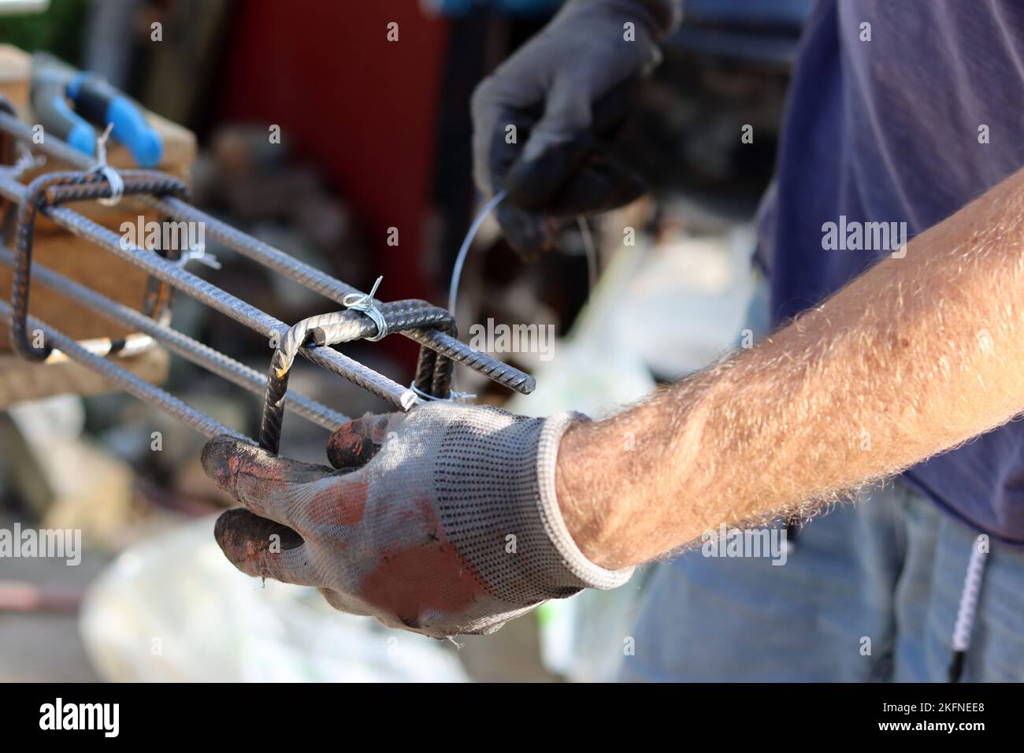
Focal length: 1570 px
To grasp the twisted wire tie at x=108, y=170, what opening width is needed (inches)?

0.6

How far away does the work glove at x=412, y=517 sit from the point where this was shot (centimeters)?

73.8

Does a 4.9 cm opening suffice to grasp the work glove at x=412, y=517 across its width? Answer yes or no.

No.

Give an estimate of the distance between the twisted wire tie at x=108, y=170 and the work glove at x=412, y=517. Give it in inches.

12.4

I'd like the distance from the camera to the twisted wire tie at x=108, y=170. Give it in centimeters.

91.0

